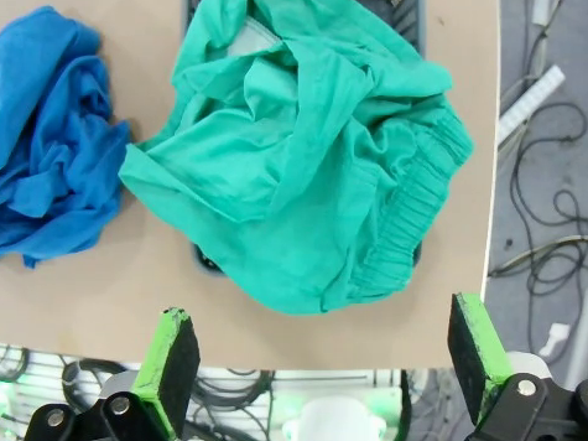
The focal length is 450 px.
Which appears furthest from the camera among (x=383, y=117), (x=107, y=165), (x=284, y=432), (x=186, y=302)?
(x=284, y=432)

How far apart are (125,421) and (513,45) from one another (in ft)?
5.121

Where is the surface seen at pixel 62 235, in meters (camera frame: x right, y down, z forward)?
(-0.268, 0.018, 0.476)

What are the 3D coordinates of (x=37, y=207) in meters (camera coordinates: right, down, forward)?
(-0.277, -0.013, 0.434)

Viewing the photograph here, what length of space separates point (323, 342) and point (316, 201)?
320mm

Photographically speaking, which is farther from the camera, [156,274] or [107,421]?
[156,274]

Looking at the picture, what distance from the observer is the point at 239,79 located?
296mm

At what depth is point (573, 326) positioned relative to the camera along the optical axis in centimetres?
149.7

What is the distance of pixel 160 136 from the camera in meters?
0.402

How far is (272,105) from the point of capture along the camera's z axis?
0.281 m

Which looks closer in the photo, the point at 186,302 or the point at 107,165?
the point at 107,165

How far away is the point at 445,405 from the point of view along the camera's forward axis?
1497mm

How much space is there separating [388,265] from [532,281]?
138.5 centimetres

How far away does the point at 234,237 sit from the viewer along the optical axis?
0.347 m

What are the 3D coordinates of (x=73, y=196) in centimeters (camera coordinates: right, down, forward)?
(-25.4, -2.7, 47.7)

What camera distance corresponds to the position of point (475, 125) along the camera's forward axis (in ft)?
1.646

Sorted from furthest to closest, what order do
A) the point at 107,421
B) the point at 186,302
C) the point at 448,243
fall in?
the point at 186,302 → the point at 448,243 → the point at 107,421

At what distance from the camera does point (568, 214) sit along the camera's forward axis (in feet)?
4.629

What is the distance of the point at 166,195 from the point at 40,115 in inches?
8.65

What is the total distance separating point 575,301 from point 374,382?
1177 mm

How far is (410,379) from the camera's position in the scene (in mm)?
759

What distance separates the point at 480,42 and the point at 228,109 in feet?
1.110

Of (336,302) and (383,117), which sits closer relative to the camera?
(383,117)
